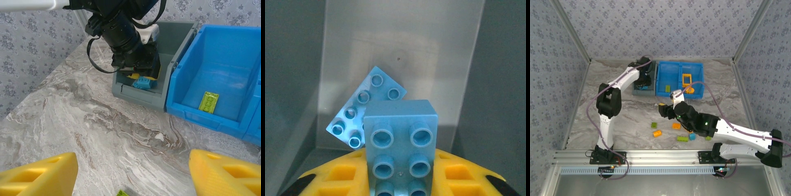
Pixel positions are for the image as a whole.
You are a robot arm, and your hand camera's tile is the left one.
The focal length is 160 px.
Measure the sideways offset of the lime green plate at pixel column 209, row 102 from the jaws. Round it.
Right 0.18 metres.
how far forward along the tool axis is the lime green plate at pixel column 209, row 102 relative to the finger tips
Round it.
0.26 metres.
